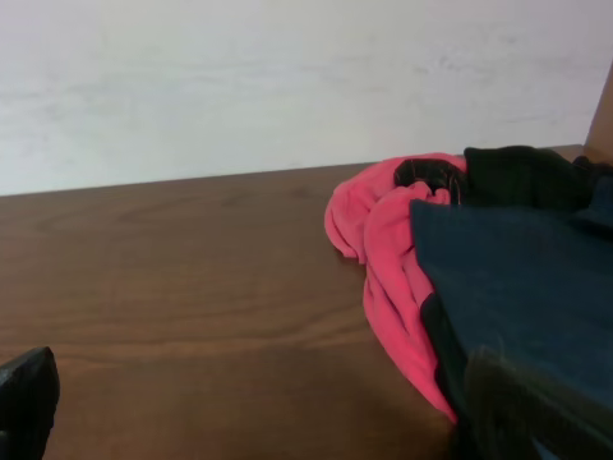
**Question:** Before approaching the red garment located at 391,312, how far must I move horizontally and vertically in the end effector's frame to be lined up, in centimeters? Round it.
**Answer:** 11 cm right and 13 cm down.

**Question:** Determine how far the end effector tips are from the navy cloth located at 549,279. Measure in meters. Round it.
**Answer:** About 0.32 m.

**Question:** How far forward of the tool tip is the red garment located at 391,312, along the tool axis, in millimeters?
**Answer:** About 203 mm.

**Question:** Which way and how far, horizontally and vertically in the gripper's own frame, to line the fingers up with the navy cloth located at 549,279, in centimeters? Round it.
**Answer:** 22 cm right and 10 cm down.

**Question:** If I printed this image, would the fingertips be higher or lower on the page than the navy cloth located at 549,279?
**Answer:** Lower.

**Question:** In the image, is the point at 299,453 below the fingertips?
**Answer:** Yes.

